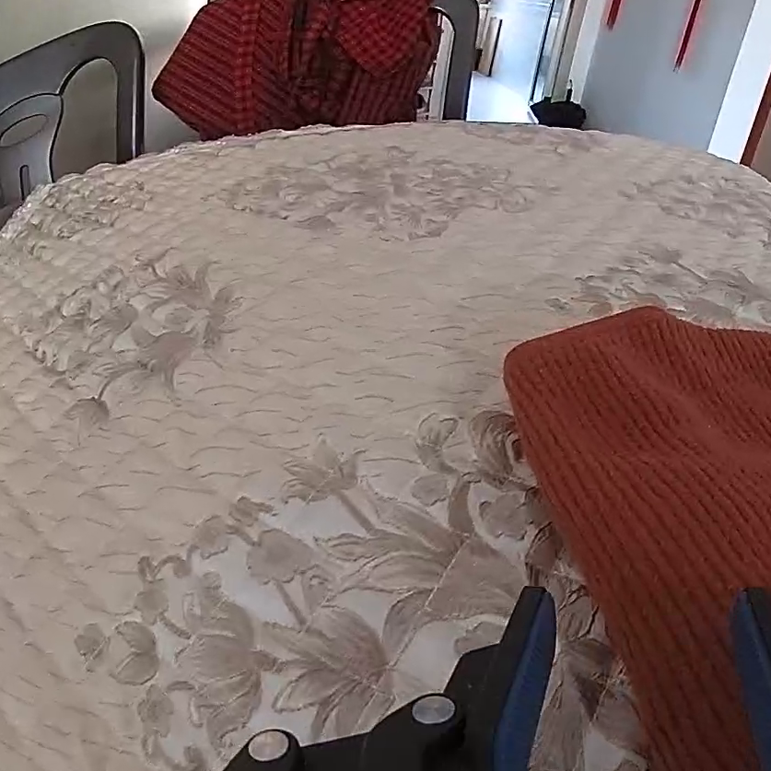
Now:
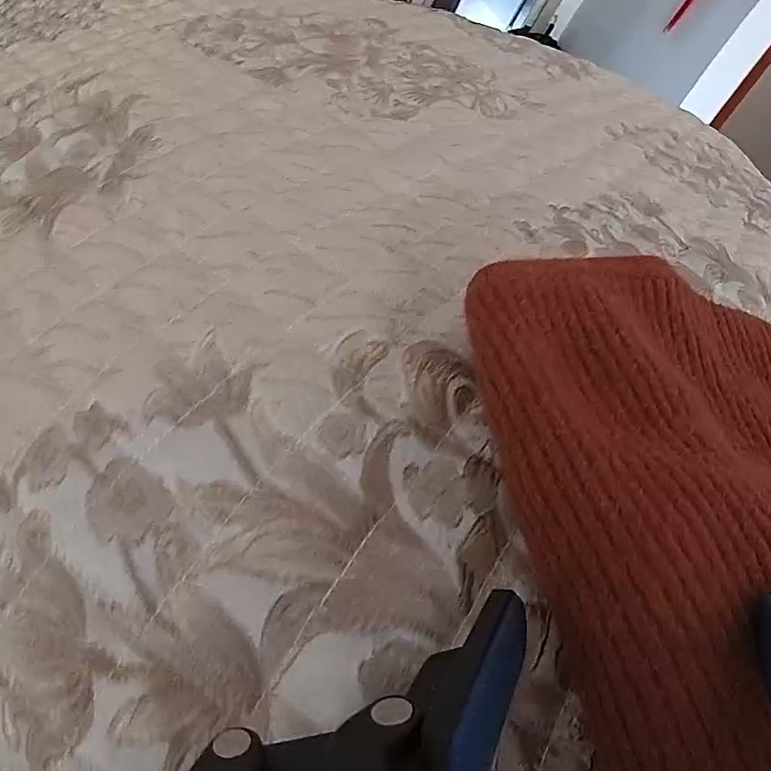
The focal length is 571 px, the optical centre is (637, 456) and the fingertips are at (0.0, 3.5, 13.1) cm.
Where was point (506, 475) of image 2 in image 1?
[545, 499]
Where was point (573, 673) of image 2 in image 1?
[615, 638]
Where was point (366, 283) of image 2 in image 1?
[432, 377]
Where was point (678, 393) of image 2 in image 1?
[671, 408]
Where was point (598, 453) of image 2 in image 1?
[604, 472]
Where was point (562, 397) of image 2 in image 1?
[575, 436]
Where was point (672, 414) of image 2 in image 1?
[666, 428]
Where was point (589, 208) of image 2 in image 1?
[612, 271]
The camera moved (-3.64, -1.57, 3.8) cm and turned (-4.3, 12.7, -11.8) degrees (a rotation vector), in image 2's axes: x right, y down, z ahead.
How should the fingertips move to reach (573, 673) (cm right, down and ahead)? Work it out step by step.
In image 1: (615, 638)
Lens distortion: small
With the camera's turn undone = (615, 638) rotated by (4.3, -12.7, 11.8) degrees = (454, 577)
Disparity in x = 454 − 573 = -119 px
Pixels from centre = 454 − 637 = -183 px
Depth = (focal length × move right − pixels from centre × move ahead) / disparity = (571 × (-3.64) − (-183) × 3.8) / (-119) = (-2078.44 − (-695.4)) / (-119) = -1383.04 / (-119) = 11.6 cm
Right of the camera ≈ -1.4 cm
Down from the camera ≈ 4.7 cm
From the fingertips = (right, down, depth) − fingertips = (-1.4, 4.7, 11.6) − (0.0, 3.5, 13.1) = (-1.4, 1.2, -1.5) cm
Between the fingers? yes
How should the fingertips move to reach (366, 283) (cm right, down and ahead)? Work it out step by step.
In image 1: (432, 377)
Lens distortion: too large to triangulate
Depth by eye ≈ 16.4 cm
Right of the camera ≈ -8.8 cm
Down from the camera ≈ -5.6 cm
From the fingertips = (right, down, depth) − fingertips = (-8.8, -5.6, 16.4) − (0.0, 3.5, 13.1) = (-8.8, -9.1, 3.3) cm
Between the fingers? no
